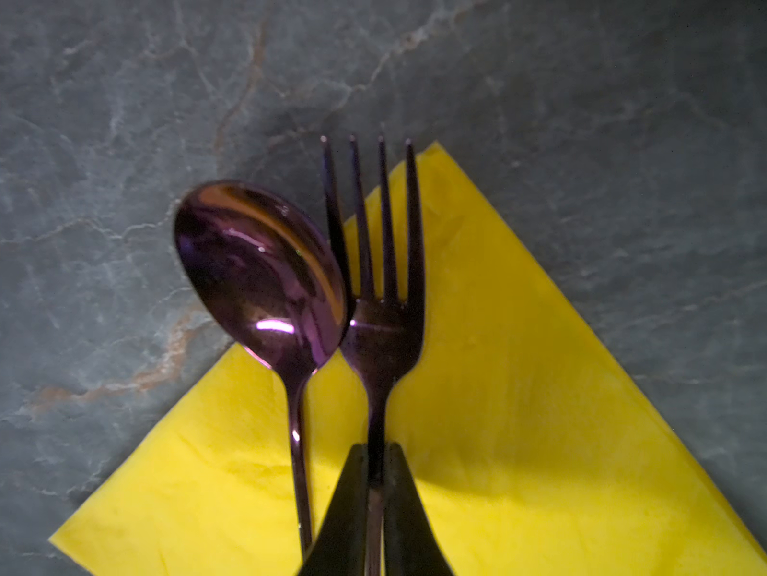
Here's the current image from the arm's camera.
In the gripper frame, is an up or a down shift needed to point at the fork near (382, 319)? Up
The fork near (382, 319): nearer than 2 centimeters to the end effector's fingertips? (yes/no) No
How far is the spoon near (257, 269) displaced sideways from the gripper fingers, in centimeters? Left by 2.3 centimeters
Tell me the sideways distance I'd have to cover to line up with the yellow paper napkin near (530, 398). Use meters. Right by 0.042 meters
